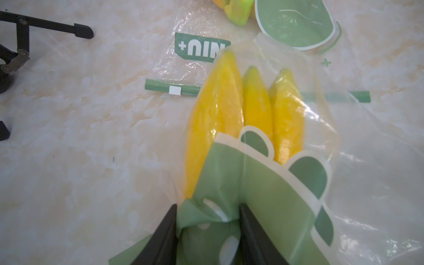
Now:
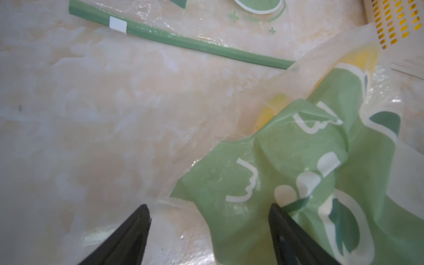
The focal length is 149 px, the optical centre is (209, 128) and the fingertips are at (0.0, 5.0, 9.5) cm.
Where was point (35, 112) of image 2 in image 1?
[121, 162]
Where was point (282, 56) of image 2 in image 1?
[344, 88]
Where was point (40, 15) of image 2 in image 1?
[129, 92]
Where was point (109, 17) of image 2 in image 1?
[169, 86]
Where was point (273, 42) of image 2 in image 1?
[329, 74]
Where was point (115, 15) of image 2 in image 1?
[174, 83]
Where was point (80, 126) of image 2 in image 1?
[146, 172]
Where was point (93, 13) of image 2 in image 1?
[159, 86]
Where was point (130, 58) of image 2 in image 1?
[183, 114]
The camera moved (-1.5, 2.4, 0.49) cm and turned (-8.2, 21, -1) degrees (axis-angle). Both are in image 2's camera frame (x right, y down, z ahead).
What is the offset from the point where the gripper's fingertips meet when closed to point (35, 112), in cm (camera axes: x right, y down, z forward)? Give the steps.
In image 1: (121, 162)
Lens distortion: small, but non-square pixels can throw off triangulation
Depth by eye ~ 12.0 cm
Right of the camera = (x - centre x) * depth / focal length = (35 - 209) * 12.0 / 149 = -14.0 cm
Down from the camera = (y - centre y) * depth / focal length = (112 - 128) * 12.0 / 149 = -1.3 cm
From the fingertips = (right, down, depth) - fingertips = (-14.0, -1.3, 12.0) - (0.0, 5.0, 9.5) = (-14.0, -6.3, 2.5) cm
Between the fingers? no
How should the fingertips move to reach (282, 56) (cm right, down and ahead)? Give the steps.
In image 1: (344, 88)
Lens distortion: small, but non-square pixels can throw off triangulation
Depth by eye ~ 21.0 cm
Right of the camera ~ 10.3 cm
Down from the camera ~ -9.5 cm
From the fingertips = (right, down, depth) - fingertips = (10.3, -9.5, 21.0) - (0.0, 5.0, 9.5) = (10.3, -14.5, 11.5) cm
Between the fingers? no
